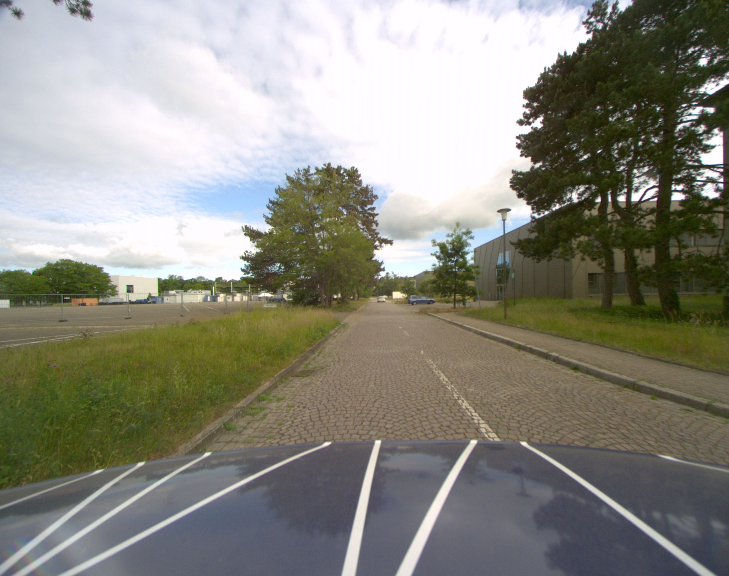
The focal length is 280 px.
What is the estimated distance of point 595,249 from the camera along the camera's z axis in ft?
39.2

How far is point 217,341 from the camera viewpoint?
28.8ft

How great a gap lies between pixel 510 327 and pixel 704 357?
6.84 m

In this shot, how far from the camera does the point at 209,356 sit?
701 centimetres

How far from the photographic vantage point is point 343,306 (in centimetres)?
3512

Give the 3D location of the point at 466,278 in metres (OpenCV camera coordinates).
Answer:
(8.52, -0.74, 23.08)

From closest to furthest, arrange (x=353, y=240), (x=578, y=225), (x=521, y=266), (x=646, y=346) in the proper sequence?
(x=646, y=346) < (x=578, y=225) < (x=353, y=240) < (x=521, y=266)

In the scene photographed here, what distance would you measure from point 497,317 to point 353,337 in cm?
814

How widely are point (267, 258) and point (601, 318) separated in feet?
105

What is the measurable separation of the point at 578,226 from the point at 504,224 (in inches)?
132

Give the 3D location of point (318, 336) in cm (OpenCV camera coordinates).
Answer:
(-170, 182, 1064)

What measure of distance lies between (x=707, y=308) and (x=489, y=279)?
2993cm

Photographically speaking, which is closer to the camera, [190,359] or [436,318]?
[190,359]

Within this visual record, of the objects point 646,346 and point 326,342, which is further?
point 326,342

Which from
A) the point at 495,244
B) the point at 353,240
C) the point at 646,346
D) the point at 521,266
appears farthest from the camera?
the point at 495,244

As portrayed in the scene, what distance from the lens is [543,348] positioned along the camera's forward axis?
7.71m

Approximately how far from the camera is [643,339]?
7.22 m

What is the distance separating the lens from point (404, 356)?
24.6ft

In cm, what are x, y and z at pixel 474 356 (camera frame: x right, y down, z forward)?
(295, 183, 733)

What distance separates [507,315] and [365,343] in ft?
25.0

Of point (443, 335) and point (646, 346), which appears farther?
point (443, 335)

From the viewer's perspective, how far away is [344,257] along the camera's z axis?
83.8ft

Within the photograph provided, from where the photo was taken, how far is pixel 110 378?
5.05 m
